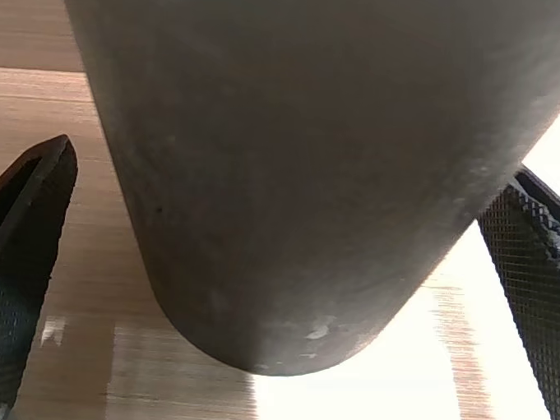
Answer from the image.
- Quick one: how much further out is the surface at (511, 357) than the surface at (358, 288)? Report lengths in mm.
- ~42 mm
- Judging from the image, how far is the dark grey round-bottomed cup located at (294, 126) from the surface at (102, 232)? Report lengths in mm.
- ~91 mm
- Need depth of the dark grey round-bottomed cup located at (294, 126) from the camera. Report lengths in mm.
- ~48 mm
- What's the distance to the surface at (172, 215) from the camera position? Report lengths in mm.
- ~69 mm
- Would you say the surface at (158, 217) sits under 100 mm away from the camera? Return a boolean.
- true
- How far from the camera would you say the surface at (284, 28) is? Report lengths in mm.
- ~40 mm
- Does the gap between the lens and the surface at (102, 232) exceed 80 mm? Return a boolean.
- true
